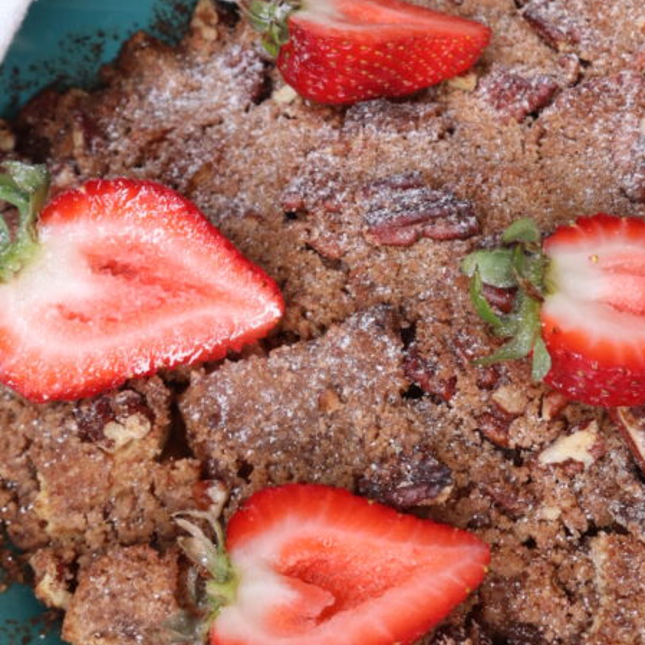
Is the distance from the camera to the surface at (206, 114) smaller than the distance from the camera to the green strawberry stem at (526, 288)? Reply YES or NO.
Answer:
NO
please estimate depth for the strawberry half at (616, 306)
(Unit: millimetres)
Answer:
277 millimetres from the camera.
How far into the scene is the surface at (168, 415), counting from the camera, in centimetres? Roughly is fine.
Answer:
Its depth is about 30 centimetres.
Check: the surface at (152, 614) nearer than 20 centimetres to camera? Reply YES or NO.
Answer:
NO
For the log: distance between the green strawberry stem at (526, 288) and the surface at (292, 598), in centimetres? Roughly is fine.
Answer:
It's about 6 centimetres.
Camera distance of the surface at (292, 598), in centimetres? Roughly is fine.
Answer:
Depth: 26 centimetres.
